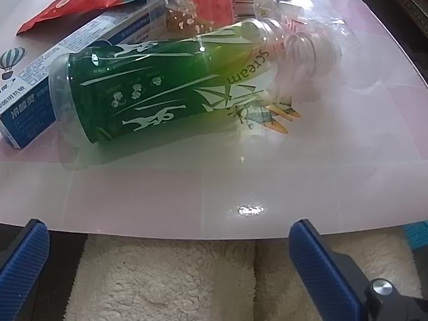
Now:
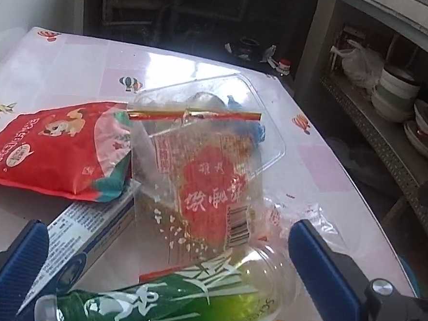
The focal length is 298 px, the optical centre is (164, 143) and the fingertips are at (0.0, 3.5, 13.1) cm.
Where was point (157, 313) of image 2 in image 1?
[152, 50]
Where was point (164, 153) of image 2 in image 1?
out of view
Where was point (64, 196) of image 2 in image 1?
[97, 9]
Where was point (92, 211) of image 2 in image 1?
[119, 13]
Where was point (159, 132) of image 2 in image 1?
out of view
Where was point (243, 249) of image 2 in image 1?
[243, 20]
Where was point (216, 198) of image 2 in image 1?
out of view
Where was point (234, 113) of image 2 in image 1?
out of view
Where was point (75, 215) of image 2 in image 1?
[104, 18]
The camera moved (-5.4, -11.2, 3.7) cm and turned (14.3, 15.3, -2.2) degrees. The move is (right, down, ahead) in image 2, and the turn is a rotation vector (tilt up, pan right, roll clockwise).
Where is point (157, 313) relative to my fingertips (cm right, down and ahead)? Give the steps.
Match in image 1: (152, 50)
Lens distortion: too large to triangulate
Estimated depth ≈ 15.1 cm
Right of the camera ≈ -0.4 cm
Down from the camera ≈ 9.8 cm
From the fingertips = (right, down, depth) − fingertips = (-0.4, 9.8, 15.1) − (0.0, 3.5, 13.1) = (-0.4, 6.3, 2.0) cm
Would closing now pinch that exact spot? no
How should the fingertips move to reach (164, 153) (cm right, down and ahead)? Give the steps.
Match in image 1: out of view, so can't triangulate
Estimated depth ≈ 21.0 cm
Right of the camera = (x − centre x) × depth ÷ focal length = (164 − 164) × 21.0 ÷ 298 = 0.0 cm
Down from the camera = (y − centre y) × depth ÷ focal length = (153 − 143) × 21.0 ÷ 298 = 0.7 cm
From the fingertips = (right, down, depth) − fingertips = (0.0, 0.7, 21.0) − (0.0, 3.5, 13.1) = (0.0, -2.8, 7.9) cm
Would closing now pinch that exact spot? no
